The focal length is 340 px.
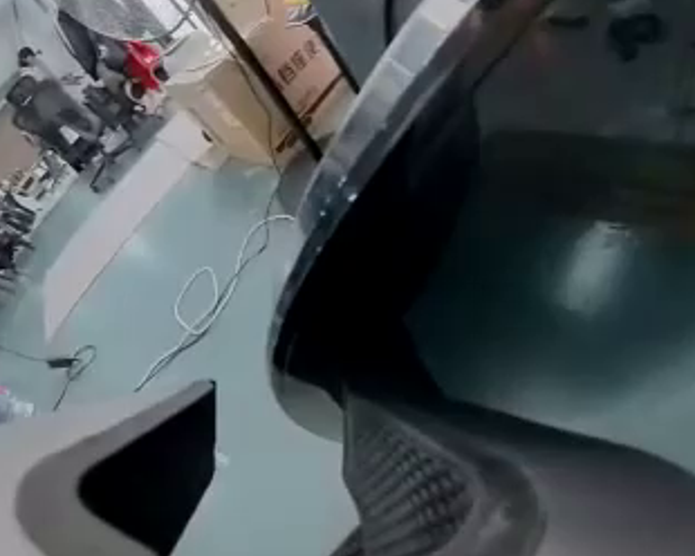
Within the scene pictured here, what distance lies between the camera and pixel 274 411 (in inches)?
31.08

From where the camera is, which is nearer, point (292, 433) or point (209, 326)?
point (292, 433)

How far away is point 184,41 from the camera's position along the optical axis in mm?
1196

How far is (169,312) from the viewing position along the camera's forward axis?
1137 mm

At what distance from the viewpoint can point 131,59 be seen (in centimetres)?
192.2

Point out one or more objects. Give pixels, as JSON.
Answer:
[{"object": "door", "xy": [622, 146]}]

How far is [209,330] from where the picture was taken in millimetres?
1006

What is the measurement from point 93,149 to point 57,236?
905 millimetres

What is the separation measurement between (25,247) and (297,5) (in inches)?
164.64

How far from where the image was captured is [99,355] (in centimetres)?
119.5

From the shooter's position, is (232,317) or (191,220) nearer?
(232,317)

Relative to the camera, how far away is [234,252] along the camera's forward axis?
1.140 m

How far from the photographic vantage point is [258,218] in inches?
46.19

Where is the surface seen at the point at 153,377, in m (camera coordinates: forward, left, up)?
(1.005, 0.620, -0.351)

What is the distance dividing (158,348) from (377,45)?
1134 mm

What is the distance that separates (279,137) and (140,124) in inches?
101.16

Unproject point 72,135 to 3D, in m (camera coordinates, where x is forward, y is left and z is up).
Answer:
(1.983, 2.173, 1.072)

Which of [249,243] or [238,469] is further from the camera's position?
[249,243]
